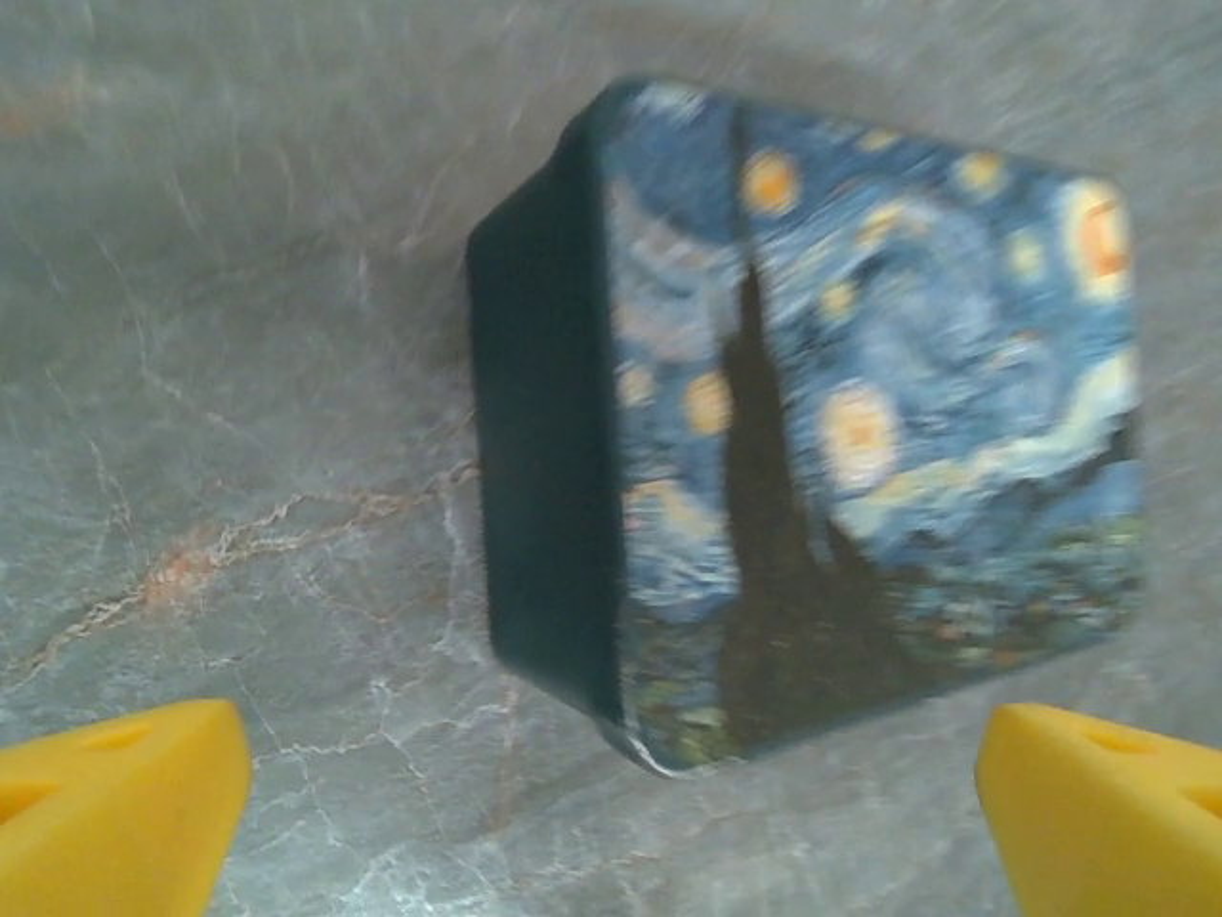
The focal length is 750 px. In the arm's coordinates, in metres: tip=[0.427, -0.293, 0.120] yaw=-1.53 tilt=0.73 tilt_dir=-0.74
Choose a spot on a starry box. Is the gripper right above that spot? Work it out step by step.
Starry box: pixel (808, 362)
Going straight down, the gripper lands at: (388, 623)
Error right in the picture ≈ 0.064 m
Error up in the picture ≈ 0.056 m
Picture right, in the arm's axes = (cos(yaw), sin(yaw)) = (cos(-1.53), sin(-1.53)) = (0.041, -0.999)
Picture up, in the arm's axes = (-sin(yaw), cos(yaw)) = (0.999, 0.041)
Move = error right × picture right + error up × picture up = 0.064 × (0.041, -0.999) + 0.056 × (0.999, 0.041) = (0.059, -0.062) m
Target = tip + move = (0.427, -0.293) + (0.059, -0.062) = (0.486, -0.355) m
Distance to move = √(0.059² + (-0.062)²) = 0.086 m
Lined up (within 0.02 m)? 0.086 ≥ 0.02, so no
